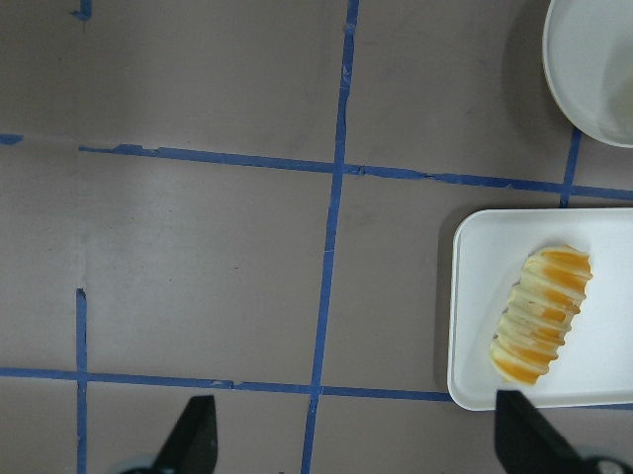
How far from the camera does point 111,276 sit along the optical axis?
46.3 centimetres

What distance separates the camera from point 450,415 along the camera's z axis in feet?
1.680

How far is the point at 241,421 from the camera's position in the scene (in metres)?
0.501

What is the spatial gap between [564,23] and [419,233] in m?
0.240

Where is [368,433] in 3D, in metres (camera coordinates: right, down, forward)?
(0.055, 0.218, 0.511)

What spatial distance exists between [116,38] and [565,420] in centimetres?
61.6

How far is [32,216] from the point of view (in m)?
0.447

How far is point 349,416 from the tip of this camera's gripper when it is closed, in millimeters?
374

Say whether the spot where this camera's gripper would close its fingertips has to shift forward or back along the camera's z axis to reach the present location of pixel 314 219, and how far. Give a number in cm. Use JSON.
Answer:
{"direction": "forward", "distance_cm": 30.3}

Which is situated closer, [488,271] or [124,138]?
[124,138]

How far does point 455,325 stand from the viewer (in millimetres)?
488

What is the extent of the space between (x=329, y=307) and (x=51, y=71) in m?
0.348

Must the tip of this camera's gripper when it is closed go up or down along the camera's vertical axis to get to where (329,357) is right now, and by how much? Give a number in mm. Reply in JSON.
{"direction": "down", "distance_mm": 72}

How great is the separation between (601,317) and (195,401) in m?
0.499

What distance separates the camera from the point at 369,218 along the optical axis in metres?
0.466

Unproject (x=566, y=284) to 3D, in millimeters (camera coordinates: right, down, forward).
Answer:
(241, 47, 447)

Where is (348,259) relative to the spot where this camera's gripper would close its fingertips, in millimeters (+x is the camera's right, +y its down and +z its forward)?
(19, -35, 313)

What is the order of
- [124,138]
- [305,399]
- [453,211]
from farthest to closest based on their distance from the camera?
[305,399] > [453,211] > [124,138]

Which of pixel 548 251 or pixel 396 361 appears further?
pixel 396 361

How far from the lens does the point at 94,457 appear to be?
1.645 feet

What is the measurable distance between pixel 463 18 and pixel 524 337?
316 millimetres

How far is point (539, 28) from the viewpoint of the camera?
17.35 inches

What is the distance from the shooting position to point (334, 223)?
1.526ft

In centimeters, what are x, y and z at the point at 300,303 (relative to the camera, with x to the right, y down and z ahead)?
(-1.9, 6.9, 47.9)

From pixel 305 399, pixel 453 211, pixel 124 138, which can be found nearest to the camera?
pixel 124 138

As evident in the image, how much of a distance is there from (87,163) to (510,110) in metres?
0.414
